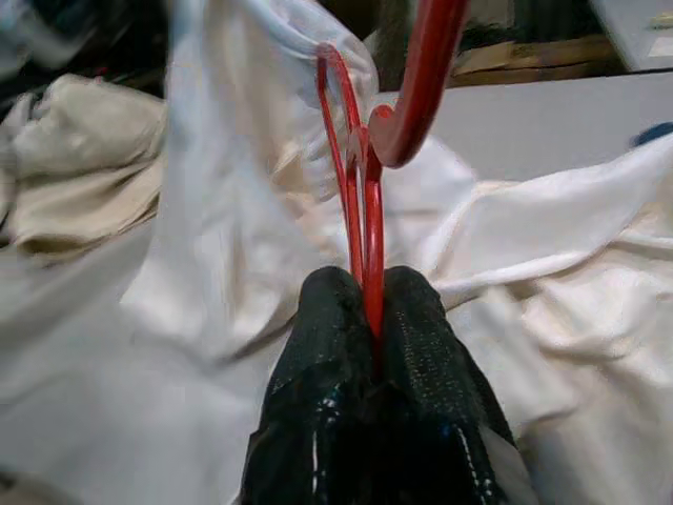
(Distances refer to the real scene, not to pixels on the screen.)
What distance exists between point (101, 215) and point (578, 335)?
58.9 cm

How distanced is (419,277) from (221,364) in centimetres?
26.5

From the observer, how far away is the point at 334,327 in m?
0.068

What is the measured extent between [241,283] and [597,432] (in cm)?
21.9

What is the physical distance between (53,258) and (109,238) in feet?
0.212

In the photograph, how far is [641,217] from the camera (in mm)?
194

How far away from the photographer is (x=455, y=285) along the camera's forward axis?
0.679 feet

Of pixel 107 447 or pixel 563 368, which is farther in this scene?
pixel 107 447

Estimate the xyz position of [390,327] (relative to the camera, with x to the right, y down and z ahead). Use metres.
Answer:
(0.009, 0.013, 0.071)

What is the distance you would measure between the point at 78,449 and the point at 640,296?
0.341 metres

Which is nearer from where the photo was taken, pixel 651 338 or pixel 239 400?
pixel 651 338

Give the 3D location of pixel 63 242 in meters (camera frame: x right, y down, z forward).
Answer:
(-0.334, -0.010, 0.520)

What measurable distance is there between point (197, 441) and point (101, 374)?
0.120 m

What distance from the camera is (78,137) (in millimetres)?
633

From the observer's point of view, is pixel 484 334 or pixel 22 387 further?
pixel 22 387

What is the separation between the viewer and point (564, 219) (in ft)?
0.663

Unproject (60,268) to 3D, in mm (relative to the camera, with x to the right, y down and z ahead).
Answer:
(-323, 21, 498)

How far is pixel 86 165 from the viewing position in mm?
645

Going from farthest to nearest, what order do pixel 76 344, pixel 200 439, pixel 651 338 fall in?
pixel 76 344, pixel 200 439, pixel 651 338

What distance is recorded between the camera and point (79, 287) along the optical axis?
1.489 ft

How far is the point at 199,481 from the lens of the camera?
252 mm

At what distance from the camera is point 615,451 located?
0.164m

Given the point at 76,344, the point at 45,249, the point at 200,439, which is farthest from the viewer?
the point at 45,249
